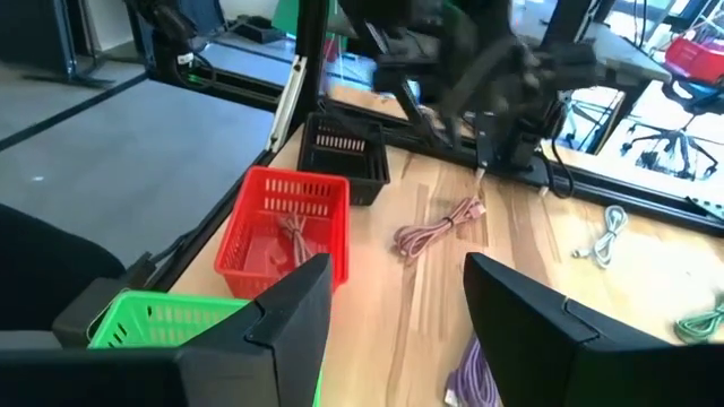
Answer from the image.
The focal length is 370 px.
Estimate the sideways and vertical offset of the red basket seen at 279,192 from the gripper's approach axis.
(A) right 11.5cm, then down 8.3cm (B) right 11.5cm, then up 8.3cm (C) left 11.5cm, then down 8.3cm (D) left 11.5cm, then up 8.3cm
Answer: C
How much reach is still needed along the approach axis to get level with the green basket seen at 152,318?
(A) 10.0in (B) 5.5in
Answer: B
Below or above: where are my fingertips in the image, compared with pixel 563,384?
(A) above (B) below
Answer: A
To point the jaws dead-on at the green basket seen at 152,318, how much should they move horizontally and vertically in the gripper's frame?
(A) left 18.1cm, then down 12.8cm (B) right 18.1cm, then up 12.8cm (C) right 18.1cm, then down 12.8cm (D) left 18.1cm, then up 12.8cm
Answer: A
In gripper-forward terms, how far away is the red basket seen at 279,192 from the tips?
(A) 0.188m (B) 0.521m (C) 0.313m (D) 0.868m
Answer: C
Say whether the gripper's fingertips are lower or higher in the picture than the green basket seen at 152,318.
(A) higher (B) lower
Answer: A
